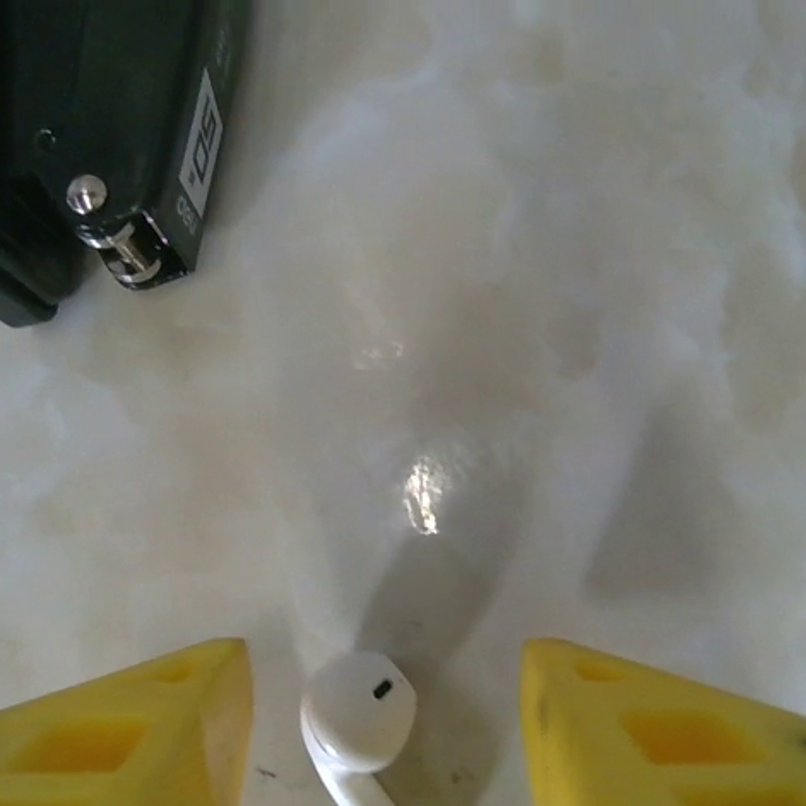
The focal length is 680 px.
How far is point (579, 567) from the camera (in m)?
0.102
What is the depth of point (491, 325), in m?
0.112
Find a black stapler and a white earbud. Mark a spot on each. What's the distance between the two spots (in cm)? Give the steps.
Black stapler: pixel (57, 124), depth ≈ 9.8 cm
White earbud: pixel (360, 700), depth ≈ 9.3 cm
Gap across the image ≈ 9.4 cm
Depth gap = 9.8 - 9.3 = 0.5 cm
Straight-line distance = √(gap across the image² + depth gap²) = √(9.4² + 0.5²) = 9.4 cm
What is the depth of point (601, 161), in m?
0.115
